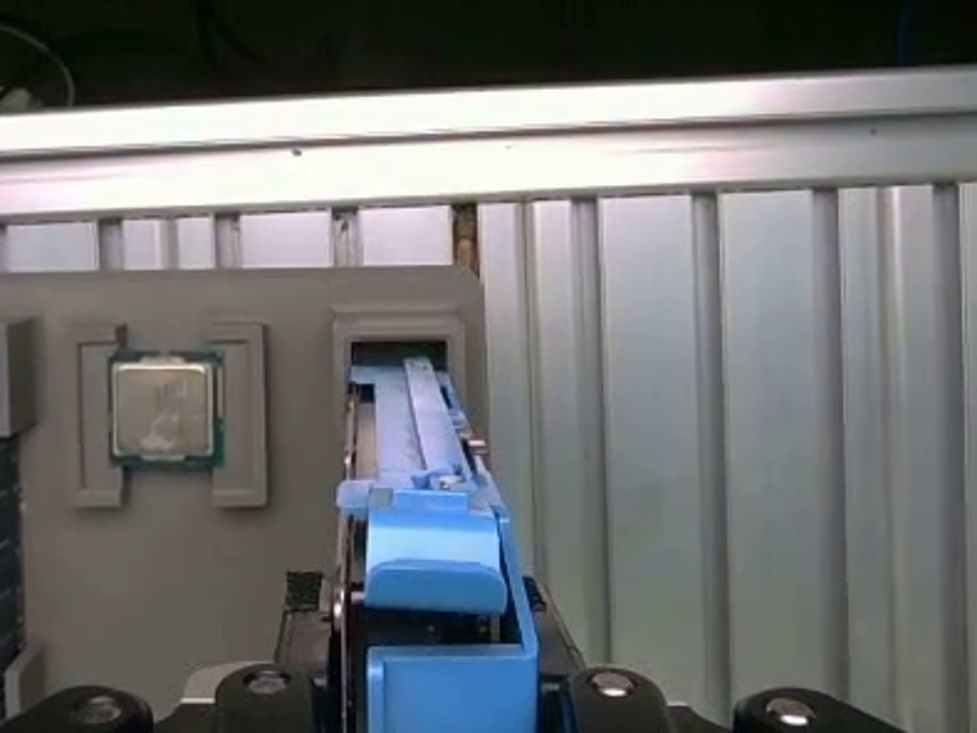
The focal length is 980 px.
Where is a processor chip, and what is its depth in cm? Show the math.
Pixel: (166, 392)
Edge pixels: (165, 355), (165, 461)
Apparent span = 461 - 355 = 106 px
Physical span ≈ 3.4 cm
Distance = focal length × physical span / apparent span = 980 × 3.4 / 106 = 31.4 cm
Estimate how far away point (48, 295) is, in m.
0.322
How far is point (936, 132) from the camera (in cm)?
32.0
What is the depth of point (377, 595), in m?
0.123
